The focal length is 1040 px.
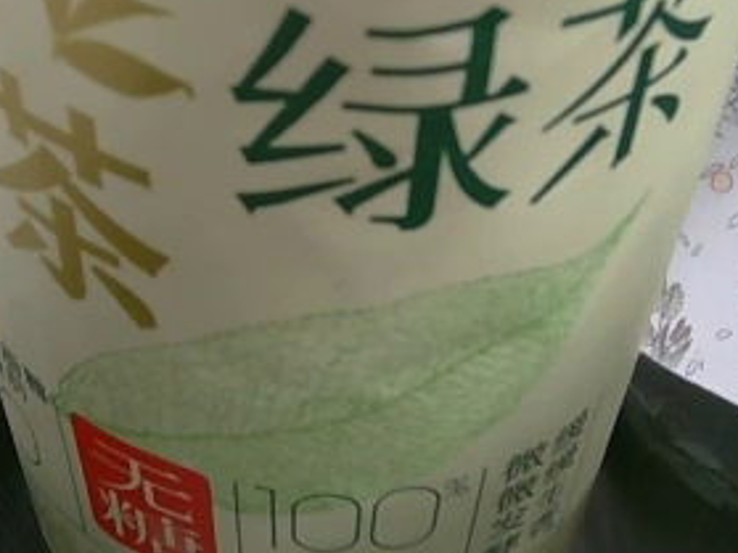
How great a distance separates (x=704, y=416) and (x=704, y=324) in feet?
0.92

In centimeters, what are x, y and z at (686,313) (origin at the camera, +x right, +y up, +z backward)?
(11.0, -1.2, -37.1)

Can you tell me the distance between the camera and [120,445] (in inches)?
3.08

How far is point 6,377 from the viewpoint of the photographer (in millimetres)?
85

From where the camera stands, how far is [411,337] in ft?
0.22

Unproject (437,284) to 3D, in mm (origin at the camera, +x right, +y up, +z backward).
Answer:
(4, 0, -65)

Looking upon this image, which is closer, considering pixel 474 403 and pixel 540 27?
pixel 540 27

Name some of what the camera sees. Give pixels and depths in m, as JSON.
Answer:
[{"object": "pale yellow-green bottle", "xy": [363, 67], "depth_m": 0.053}]

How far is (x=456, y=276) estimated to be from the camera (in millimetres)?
66

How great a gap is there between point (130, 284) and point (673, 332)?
32.9 cm

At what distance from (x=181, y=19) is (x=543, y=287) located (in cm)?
3.1

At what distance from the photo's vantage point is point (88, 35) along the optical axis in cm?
5.2

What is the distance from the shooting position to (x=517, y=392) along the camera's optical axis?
0.08 m

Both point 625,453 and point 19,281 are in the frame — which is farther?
point 625,453

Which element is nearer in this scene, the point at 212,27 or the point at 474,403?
the point at 212,27

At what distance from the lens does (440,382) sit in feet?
0.24

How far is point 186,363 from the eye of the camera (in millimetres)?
69

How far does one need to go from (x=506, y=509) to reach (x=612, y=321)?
0.02 meters
